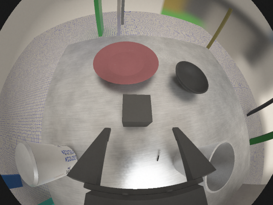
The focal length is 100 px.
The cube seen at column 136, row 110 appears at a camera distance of 16.1 cm.
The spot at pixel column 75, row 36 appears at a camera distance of 157.7 cm.
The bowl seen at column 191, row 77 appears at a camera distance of 27.3 cm.
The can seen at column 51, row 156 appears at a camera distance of 8.4 cm.
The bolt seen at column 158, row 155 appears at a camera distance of 17.5 cm.
